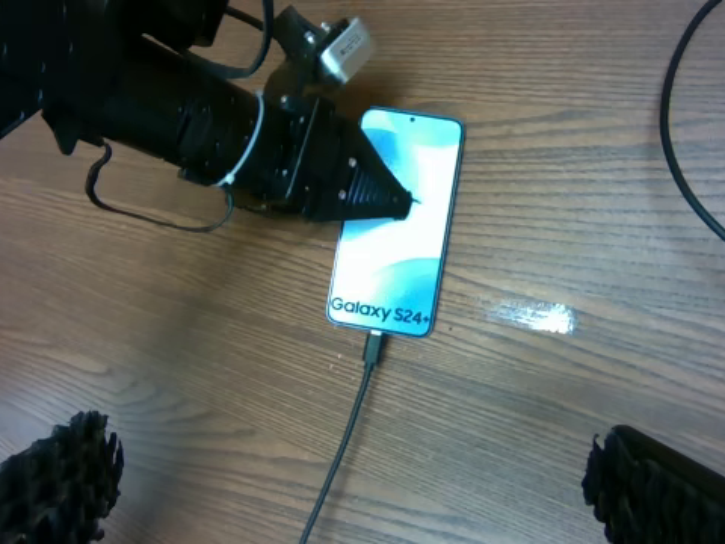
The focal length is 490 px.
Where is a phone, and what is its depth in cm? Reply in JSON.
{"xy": [388, 269], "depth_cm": 36.0}
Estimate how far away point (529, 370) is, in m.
0.323
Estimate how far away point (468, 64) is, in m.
0.362
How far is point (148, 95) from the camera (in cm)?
23.8
